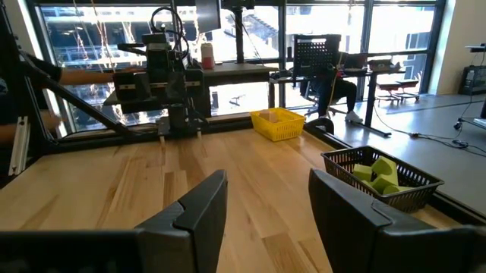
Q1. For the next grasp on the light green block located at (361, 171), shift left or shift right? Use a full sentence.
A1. The side of the gripper that the light green block located at (361, 171) is on is the right.

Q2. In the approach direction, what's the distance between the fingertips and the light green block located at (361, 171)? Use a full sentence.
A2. The light green block located at (361, 171) lies ahead of the gripper tips, along the gripper axis, by 0.291 meters.

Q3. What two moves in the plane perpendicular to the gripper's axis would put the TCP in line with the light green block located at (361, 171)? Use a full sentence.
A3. To center the light green block located at (361, 171) on the tool axis, the gripper moves 0.190 meters right and 0.153 meters down.

